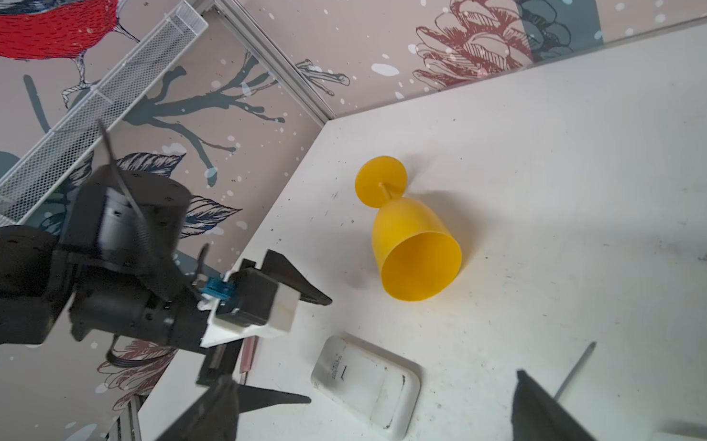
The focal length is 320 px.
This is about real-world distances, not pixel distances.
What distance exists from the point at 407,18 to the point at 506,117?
9.86 inches

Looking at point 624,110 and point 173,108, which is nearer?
point 624,110

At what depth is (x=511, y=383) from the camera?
0.245 metres

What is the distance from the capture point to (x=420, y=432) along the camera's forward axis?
275 mm

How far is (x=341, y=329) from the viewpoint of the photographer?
1.323 feet

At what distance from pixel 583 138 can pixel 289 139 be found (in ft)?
2.240

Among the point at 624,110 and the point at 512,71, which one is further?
the point at 512,71

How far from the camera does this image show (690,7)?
0.310m

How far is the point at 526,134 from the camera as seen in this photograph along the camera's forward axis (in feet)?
1.190

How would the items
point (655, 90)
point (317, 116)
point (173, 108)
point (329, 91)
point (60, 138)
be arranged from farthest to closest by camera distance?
point (317, 116)
point (329, 91)
point (173, 108)
point (60, 138)
point (655, 90)

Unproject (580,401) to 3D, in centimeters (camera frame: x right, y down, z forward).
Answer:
(15.4, 11.4, 21.2)

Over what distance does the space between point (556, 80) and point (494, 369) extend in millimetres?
327

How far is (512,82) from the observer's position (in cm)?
42.8

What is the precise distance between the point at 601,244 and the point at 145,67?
0.750 meters

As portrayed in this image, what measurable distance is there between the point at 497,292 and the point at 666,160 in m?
0.173

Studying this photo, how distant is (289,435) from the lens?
1.217 feet

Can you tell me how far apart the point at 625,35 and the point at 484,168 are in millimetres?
230

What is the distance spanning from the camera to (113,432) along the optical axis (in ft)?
2.208

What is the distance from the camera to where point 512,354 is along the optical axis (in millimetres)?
255

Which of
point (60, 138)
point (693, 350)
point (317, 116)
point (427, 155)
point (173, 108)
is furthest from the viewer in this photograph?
point (317, 116)

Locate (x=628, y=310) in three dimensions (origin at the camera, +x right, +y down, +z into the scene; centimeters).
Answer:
(19.5, 6.0, 21.7)

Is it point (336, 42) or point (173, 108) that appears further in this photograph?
point (173, 108)

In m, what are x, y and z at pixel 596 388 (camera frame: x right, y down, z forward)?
(0.164, 0.105, 0.209)
